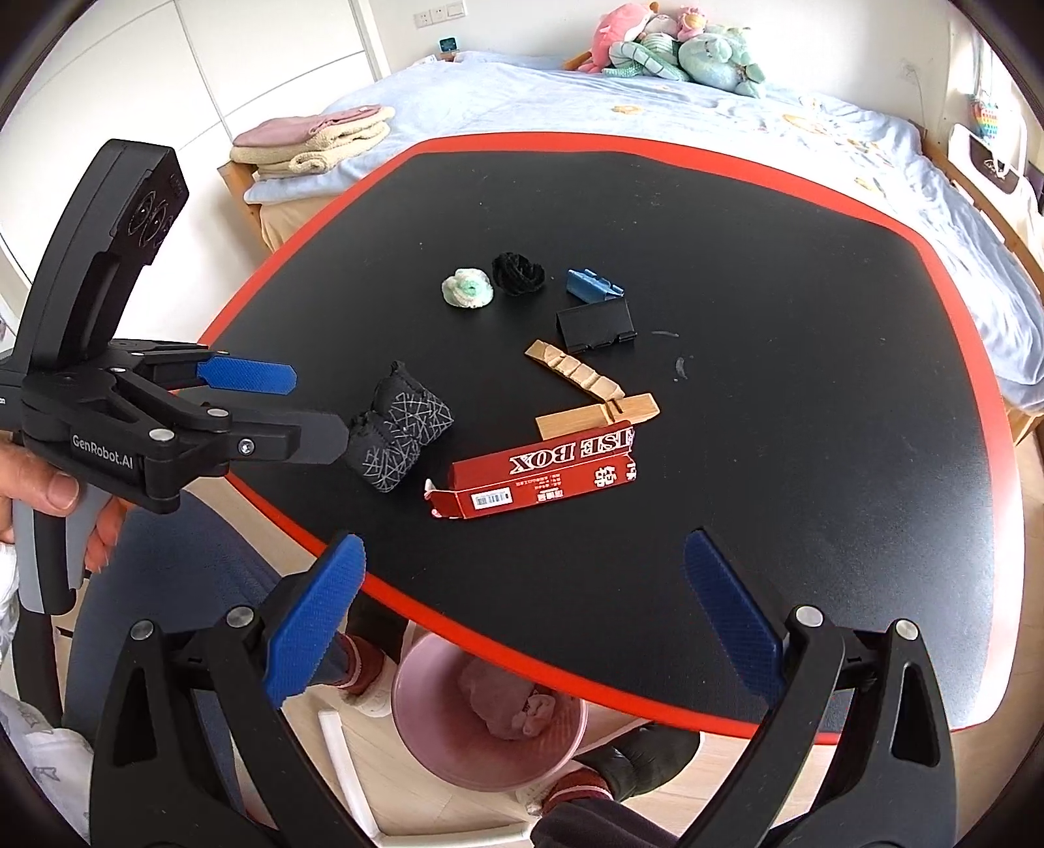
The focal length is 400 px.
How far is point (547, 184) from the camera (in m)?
0.335
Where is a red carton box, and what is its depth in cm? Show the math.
Pixel: (578, 463)
Opposite edges: (427, 500), (629, 451)
Size in the image = √((629 − 427)² + (500 − 451)²) = 208 px
Actual size ≈ 9.0 cm
Distance = focal length × actual size / size in the image = 400 × 9.0 / 208 = 17.3 cm
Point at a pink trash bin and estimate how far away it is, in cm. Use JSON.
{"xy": [440, 728], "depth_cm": 39.0}
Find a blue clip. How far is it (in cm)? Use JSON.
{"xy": [585, 284], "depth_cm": 23.2}
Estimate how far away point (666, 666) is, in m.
0.130
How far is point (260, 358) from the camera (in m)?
0.268
